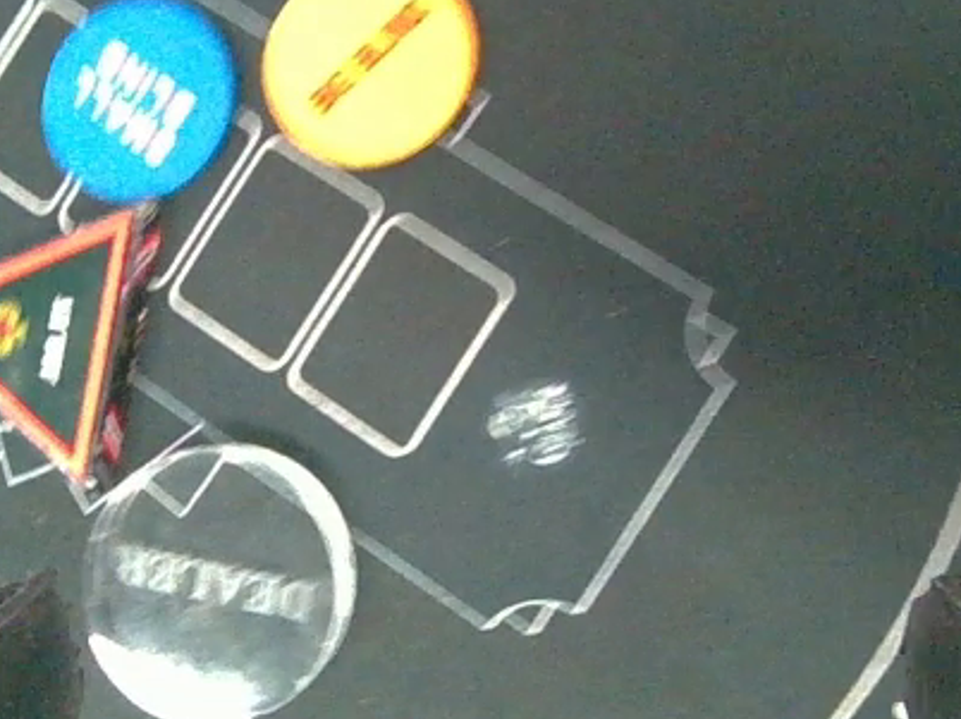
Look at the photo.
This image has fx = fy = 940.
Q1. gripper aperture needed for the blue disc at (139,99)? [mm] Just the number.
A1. 51

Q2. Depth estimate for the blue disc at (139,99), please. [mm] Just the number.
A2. 222

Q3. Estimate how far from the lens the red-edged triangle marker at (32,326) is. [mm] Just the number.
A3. 215

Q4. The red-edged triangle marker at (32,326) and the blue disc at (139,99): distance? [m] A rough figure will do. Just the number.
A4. 0.06

